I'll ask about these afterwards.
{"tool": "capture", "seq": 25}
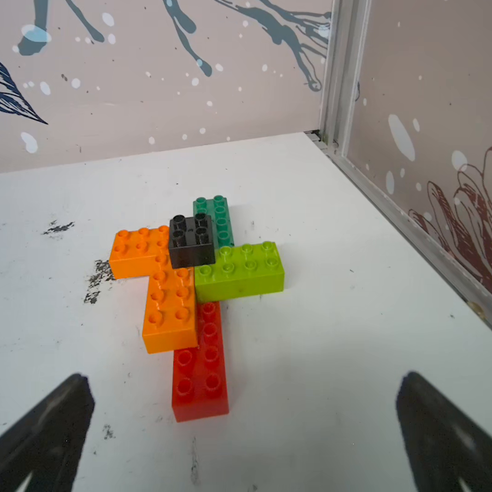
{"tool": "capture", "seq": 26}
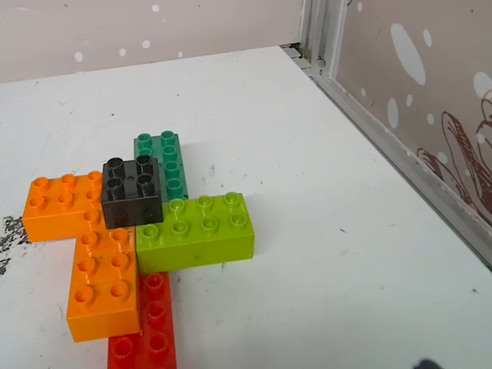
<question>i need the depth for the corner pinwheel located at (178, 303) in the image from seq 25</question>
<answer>approximately 20.3 centimetres</answer>
